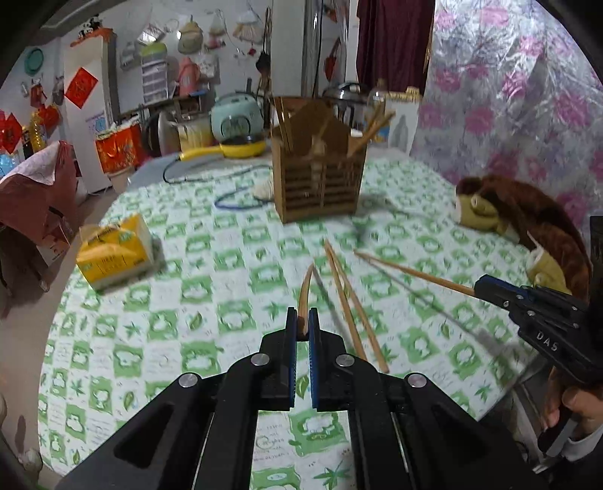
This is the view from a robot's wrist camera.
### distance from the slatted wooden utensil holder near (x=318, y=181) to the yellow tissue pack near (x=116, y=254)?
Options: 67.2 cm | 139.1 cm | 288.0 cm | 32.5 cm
32.5 cm

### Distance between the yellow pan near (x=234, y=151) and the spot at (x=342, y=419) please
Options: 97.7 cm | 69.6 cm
69.6 cm

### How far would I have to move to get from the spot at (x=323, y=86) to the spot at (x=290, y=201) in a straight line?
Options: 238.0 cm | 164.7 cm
238.0 cm

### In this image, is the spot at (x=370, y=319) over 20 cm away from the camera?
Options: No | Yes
Yes

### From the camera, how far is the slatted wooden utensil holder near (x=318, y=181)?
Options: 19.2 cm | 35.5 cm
35.5 cm

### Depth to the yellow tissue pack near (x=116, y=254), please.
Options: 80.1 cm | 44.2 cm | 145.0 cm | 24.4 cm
24.4 cm

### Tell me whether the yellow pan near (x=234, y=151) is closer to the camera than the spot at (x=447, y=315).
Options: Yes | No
No

